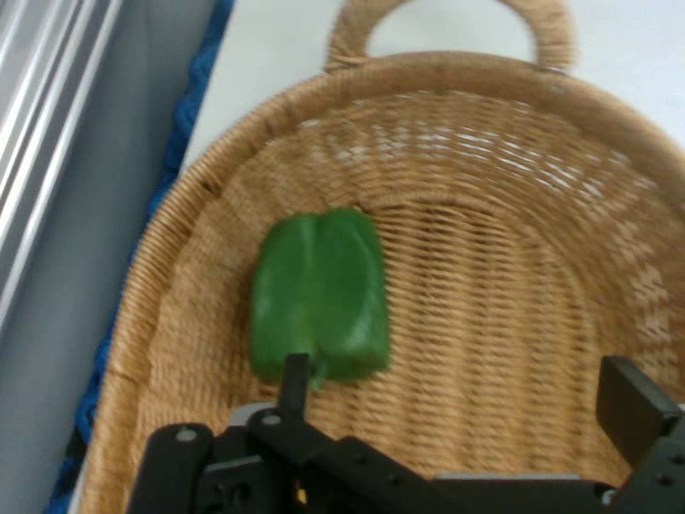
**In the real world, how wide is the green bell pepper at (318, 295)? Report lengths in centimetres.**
5.9 centimetres

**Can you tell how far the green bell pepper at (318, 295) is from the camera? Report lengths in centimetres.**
28.2 centimetres

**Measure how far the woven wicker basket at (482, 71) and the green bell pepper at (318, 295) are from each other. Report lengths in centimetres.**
12.7 centimetres

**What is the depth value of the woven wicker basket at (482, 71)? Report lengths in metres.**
0.297 metres

